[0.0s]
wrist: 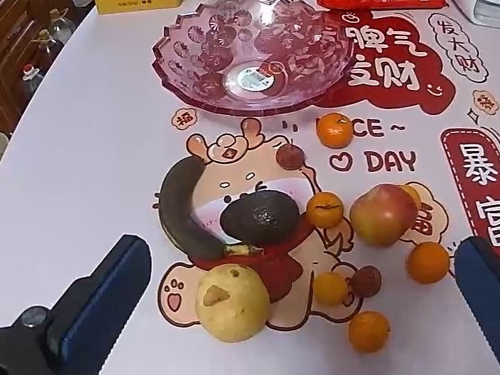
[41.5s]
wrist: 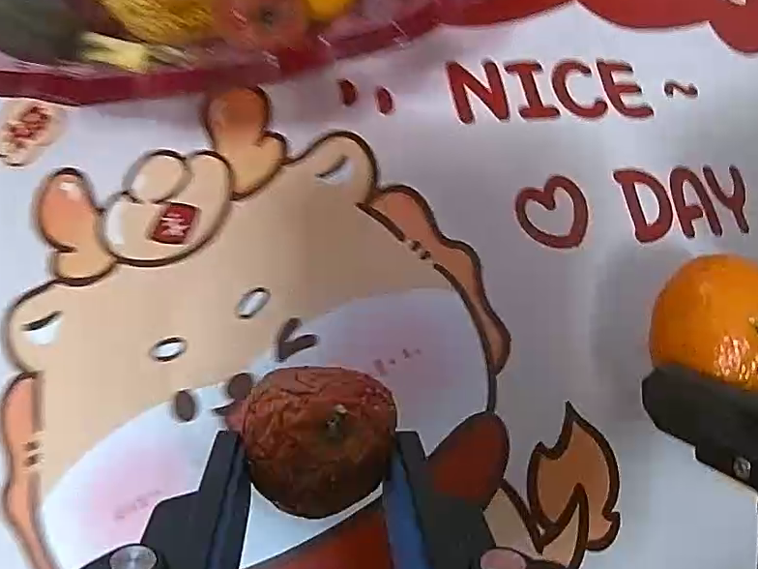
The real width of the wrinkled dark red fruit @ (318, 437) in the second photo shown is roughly 3cm.
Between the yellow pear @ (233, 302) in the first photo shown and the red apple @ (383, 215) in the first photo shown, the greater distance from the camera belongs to the red apple.
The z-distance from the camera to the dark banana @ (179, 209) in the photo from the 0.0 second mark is 37cm.
